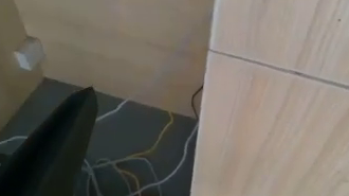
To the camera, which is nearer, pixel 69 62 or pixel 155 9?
pixel 155 9

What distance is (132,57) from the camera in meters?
1.141

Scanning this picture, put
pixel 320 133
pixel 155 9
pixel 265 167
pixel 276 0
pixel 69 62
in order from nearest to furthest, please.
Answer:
pixel 276 0 < pixel 320 133 < pixel 265 167 < pixel 155 9 < pixel 69 62

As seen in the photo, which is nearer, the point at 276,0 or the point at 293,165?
the point at 276,0

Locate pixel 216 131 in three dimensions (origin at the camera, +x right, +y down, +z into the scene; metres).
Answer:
(0.066, 0.052, 0.524)

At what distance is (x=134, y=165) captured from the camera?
46.23 inches

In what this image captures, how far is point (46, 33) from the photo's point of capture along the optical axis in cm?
118.7

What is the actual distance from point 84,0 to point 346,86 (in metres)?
0.827

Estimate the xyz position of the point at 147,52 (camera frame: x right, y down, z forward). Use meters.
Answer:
(-0.079, -0.141, 1.102)

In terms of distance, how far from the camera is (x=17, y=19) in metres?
1.205

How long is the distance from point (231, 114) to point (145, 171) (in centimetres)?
73.7

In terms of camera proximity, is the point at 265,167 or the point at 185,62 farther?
the point at 185,62

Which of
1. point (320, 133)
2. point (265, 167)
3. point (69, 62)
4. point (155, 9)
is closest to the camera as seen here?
point (320, 133)

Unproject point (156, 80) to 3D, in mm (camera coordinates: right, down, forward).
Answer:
(-53, -60, 1182)

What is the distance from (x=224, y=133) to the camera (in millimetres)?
521

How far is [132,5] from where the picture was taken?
98.1 centimetres

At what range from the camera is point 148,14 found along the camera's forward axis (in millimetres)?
988

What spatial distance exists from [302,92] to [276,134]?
103 millimetres

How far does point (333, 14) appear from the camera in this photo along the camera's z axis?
1.014 feet

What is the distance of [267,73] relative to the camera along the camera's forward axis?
1.305 ft

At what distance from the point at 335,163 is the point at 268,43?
25.4 cm

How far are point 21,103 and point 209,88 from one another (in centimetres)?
106.3

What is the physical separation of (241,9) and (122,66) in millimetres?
884
